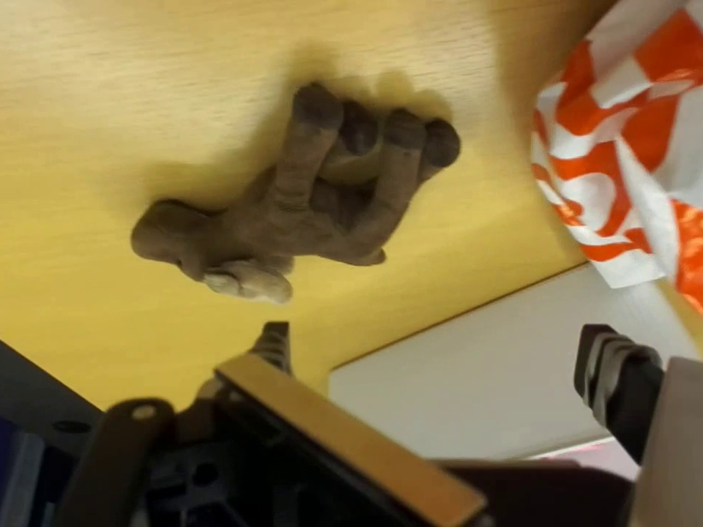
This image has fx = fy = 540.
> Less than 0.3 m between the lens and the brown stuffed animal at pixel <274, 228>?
no
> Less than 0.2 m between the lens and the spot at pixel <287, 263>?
no
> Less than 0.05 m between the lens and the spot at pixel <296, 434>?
no
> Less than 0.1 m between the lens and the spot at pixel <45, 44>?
no
